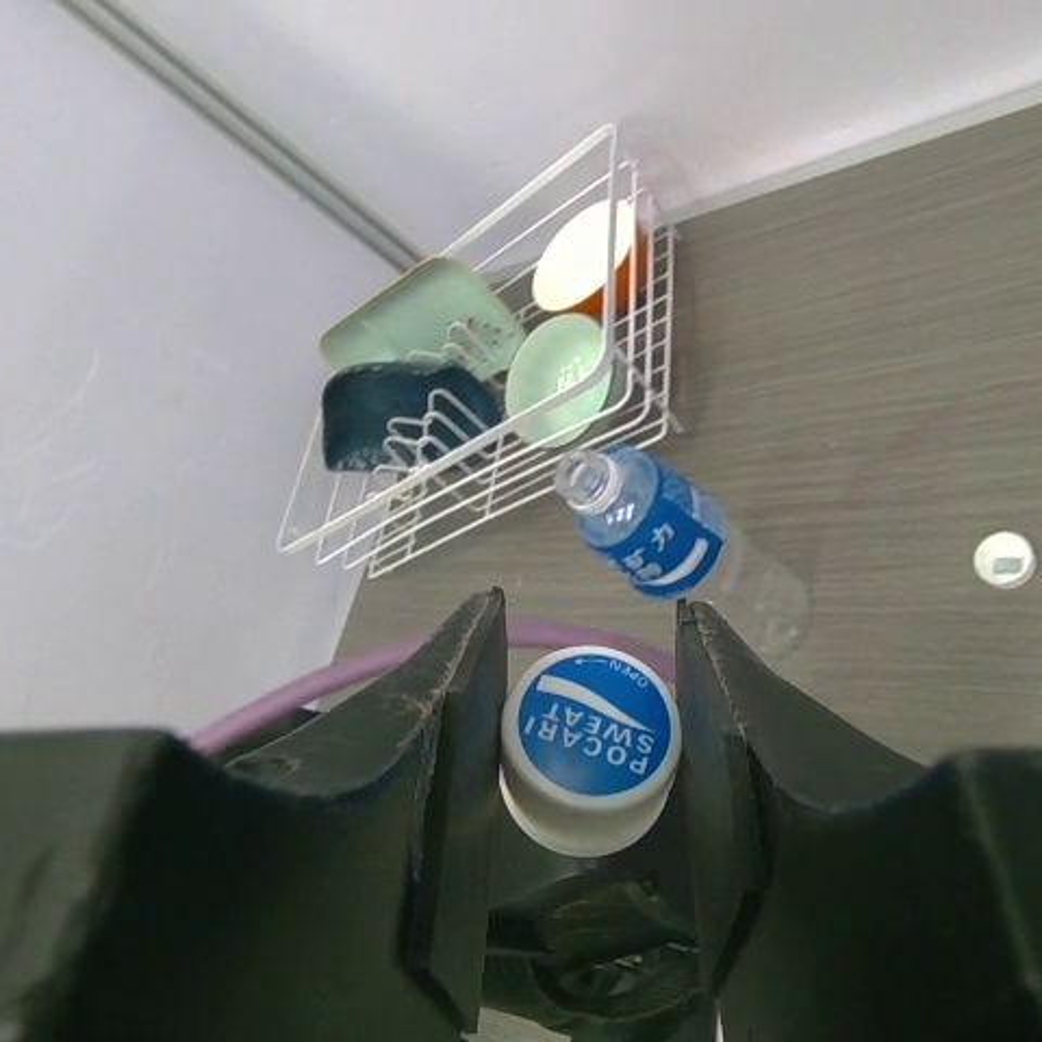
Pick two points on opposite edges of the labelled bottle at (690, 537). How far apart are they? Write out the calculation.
Physical size: about 6.1 cm
Endpoints: (643, 592), (717, 507)
Size in the image = sqrt((717 - 643)^2 + (592 - 507)^2) = 113 px
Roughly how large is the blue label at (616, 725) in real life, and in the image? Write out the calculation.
Physical size: about 2.3 cm
Endpoints: (519, 725), (669, 725)
Size in the image = 669 - 519 = 150 px
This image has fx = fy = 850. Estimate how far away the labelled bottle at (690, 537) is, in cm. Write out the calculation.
Depth = focal length * physical size / size in the image = 850 * 6.1 / 113 = 45.9 cm
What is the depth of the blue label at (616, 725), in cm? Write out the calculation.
Depth = focal length * physical size / size in the image = 850 * 2.3 / 150 = 13.0 cm
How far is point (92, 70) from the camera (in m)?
0.779
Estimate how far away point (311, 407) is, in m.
0.934
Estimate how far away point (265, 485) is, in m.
0.891
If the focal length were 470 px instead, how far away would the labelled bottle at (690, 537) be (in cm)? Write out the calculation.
Depth = focal length * physical size / size in the image = 470 * 6.1 / 113 = 25.4 cm
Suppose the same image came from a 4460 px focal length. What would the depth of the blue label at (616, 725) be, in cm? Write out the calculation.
Depth = focal length * physical size / size in the image = 4460 * 2.3 / 150 = 68.4 cm
